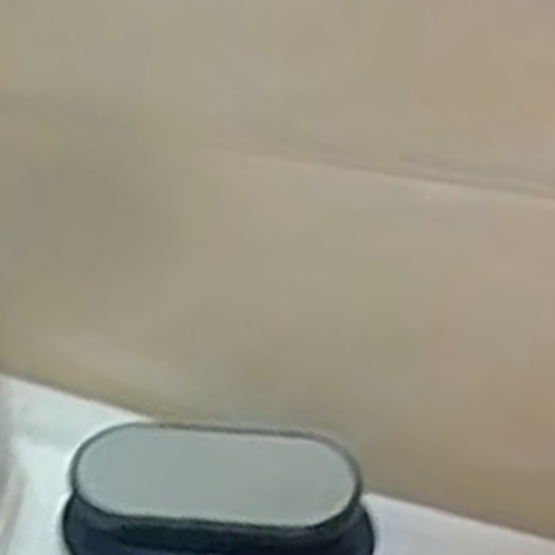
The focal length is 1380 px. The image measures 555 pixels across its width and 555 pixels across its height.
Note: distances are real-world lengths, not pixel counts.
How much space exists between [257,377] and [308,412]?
24mm

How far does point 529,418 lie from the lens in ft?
1.666

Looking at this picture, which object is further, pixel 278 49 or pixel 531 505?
pixel 531 505

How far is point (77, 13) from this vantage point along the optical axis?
1.449 feet

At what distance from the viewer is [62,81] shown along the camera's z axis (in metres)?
0.460

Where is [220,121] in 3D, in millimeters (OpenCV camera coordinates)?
(-19, -50, 454)

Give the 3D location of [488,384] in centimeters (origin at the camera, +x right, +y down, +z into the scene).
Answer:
(7.6, 3.9, 50.3)

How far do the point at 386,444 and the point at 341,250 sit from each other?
0.301ft

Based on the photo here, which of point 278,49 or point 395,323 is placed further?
point 395,323

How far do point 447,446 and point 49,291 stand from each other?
0.533 ft

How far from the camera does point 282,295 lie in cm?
49.7

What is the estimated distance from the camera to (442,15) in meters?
0.409

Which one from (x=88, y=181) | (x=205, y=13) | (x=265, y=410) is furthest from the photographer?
(x=265, y=410)

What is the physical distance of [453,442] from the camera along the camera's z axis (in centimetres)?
52.2

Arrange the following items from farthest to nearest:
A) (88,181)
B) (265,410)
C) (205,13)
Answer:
(265,410) > (88,181) > (205,13)

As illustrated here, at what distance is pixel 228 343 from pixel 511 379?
0.104m

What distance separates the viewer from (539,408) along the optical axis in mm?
504

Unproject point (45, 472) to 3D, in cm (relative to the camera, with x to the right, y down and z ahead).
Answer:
(-9.3, 7.8, 54.8)

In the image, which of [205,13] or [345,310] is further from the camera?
[345,310]

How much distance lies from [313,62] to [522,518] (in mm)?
208

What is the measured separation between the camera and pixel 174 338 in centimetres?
52.7

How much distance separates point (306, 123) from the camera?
1.466 ft

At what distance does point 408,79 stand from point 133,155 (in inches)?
3.95
